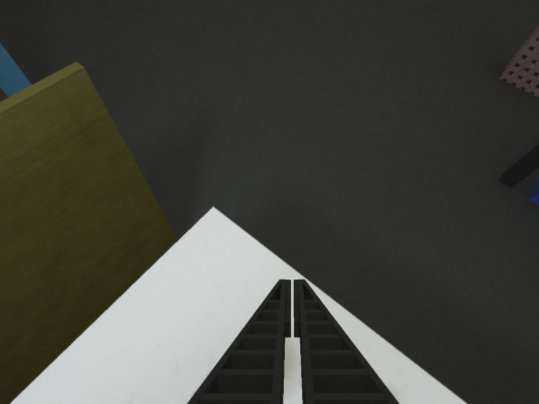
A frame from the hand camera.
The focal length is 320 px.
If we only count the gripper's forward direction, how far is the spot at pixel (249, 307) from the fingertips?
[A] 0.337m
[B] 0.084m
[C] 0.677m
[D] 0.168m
A
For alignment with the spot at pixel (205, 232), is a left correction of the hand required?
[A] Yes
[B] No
A
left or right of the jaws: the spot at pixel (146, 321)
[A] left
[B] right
A
